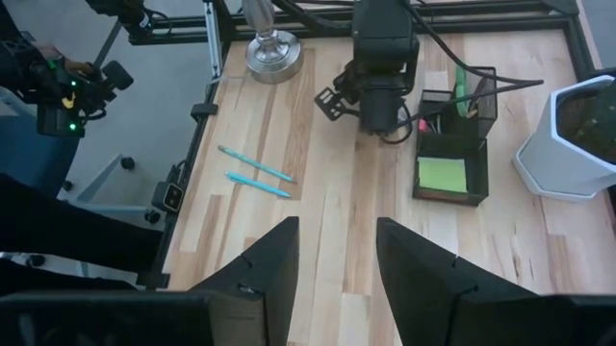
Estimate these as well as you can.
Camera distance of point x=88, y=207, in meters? approx. 1.528 m
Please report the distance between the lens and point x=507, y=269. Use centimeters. approx. 46.6 cm
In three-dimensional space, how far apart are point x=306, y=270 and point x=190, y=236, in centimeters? approx. 22.5 cm
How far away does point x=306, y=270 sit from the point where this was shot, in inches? approx. 20.2 in
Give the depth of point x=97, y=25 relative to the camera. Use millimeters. approx. 2333 mm
